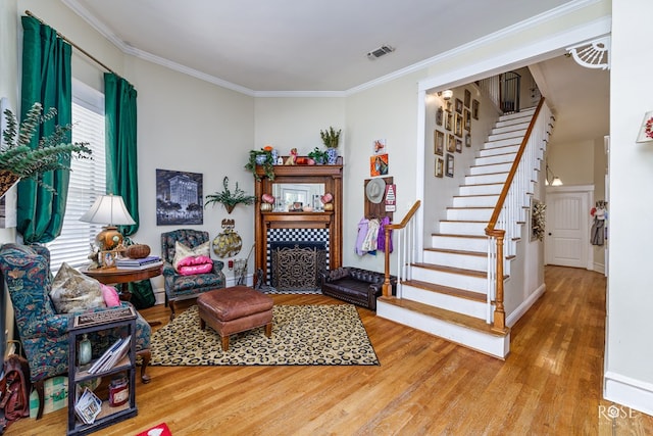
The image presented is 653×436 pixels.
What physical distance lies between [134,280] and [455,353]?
2994 millimetres

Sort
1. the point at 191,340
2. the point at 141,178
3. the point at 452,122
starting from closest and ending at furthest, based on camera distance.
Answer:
the point at 191,340 < the point at 141,178 < the point at 452,122

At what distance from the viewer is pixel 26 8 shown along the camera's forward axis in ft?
7.80

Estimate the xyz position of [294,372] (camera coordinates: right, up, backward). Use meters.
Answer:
(-0.26, -1.24, -2.36)

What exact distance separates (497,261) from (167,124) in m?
4.35

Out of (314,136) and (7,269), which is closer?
(7,269)

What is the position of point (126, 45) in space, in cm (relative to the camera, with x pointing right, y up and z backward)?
(-247, 212, -361)

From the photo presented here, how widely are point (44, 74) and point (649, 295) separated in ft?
15.7

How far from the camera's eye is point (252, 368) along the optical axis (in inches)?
95.0

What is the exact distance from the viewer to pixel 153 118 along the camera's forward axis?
3.90 m

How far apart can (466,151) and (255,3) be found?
386 cm

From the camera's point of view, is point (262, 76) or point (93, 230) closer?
point (93, 230)

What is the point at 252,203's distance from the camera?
4891 mm

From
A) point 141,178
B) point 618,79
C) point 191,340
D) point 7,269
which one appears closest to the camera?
point 7,269

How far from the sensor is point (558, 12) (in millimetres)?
2838

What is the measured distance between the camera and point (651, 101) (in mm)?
1929

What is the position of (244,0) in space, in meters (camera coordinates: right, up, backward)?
(-0.78, 2.05, -2.77)

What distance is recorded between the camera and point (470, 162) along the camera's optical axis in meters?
5.12

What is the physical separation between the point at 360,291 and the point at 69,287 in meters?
3.00

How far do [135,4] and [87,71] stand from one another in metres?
0.89

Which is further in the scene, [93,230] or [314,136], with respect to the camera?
[314,136]

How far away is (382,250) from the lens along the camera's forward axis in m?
4.40

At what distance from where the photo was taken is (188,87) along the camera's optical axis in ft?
13.9
